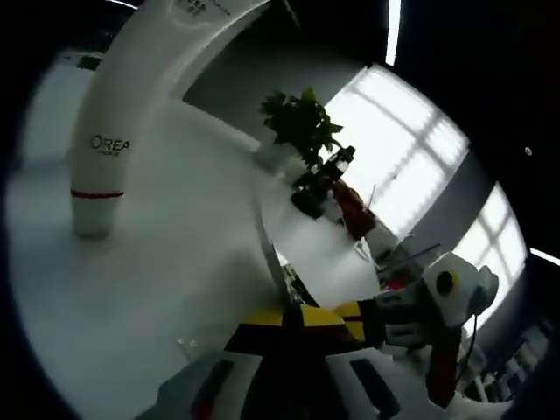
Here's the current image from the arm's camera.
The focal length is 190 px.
The camera sees the point at column 278, row 67 at a depth of 2.02 metres.
Looking through the camera, the point at column 437, row 140 is about 1.54 metres away.
Measured from the camera, the point at column 304, row 80 is 1.94 metres away.
The point at column 212, row 78 sits 1.86 metres from the camera.
The point at column 223, row 275 lies at roughly 0.15 metres from the camera.
The depth of the point at column 202, row 318 is 0.10 metres.
Along the camera's viewing axis, the point at column 406, row 211 is 1.79 metres out.
